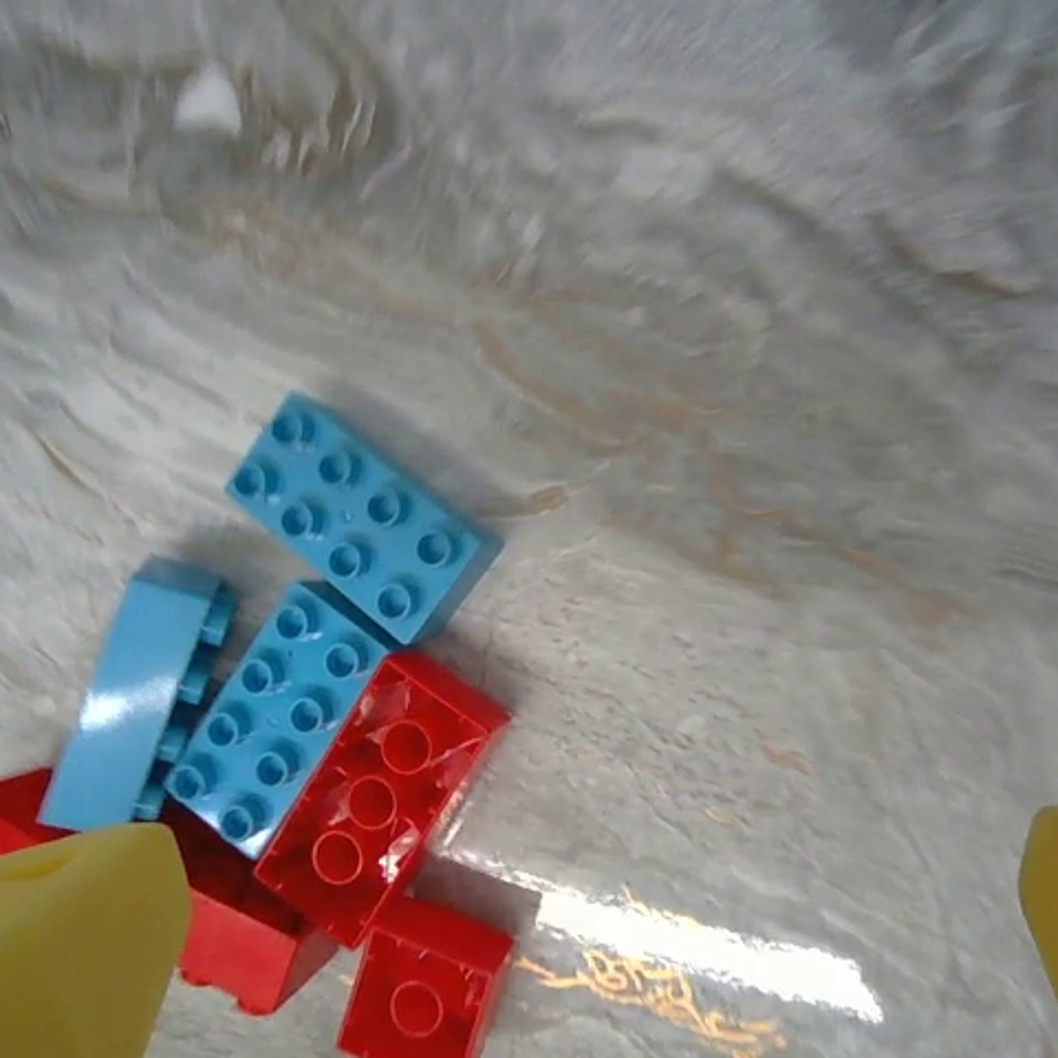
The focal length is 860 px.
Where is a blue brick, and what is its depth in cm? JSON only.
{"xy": [322, 490], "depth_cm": 21.3}
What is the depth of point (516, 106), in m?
0.23
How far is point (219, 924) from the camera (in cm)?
19.9
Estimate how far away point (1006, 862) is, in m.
0.20
